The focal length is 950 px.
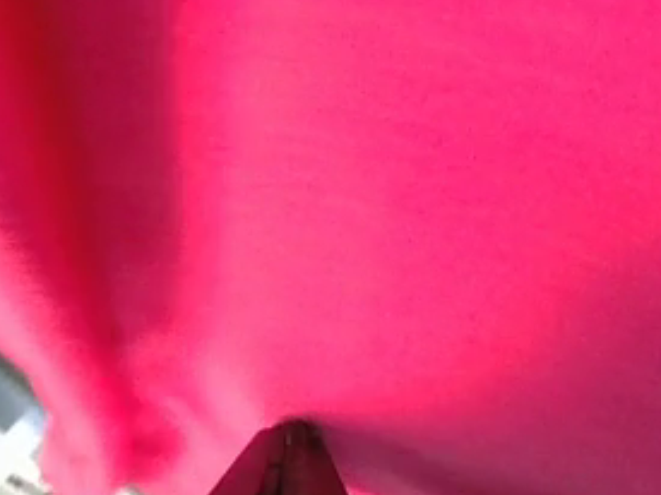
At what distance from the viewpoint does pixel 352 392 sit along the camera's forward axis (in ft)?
0.498

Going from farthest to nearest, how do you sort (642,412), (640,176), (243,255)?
(243,255) → (642,412) → (640,176)

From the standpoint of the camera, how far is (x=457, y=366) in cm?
13.6

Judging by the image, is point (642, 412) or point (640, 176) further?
point (642, 412)

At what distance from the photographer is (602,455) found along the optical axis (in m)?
0.131

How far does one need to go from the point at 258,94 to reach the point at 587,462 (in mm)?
69

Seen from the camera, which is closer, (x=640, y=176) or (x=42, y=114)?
(x=640, y=176)

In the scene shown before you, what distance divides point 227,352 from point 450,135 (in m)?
0.072

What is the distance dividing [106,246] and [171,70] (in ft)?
0.150

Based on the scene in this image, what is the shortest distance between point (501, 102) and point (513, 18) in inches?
0.41

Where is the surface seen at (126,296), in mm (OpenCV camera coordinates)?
(-38, 9, 173)

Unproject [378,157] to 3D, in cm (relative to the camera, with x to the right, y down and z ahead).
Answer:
(0.6, -1.1, 12.1)

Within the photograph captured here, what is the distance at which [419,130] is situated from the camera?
4.48 inches

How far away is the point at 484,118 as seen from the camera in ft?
0.353

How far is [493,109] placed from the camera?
0.106 metres

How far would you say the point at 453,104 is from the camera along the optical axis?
4.28 inches

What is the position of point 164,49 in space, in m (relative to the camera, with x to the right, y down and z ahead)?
(-0.022, -0.026, 0.128)

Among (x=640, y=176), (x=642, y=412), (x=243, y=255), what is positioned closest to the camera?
(x=640, y=176)

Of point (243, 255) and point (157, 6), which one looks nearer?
point (157, 6)

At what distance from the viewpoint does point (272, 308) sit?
15.3cm

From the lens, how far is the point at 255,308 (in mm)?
155

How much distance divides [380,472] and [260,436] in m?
0.026
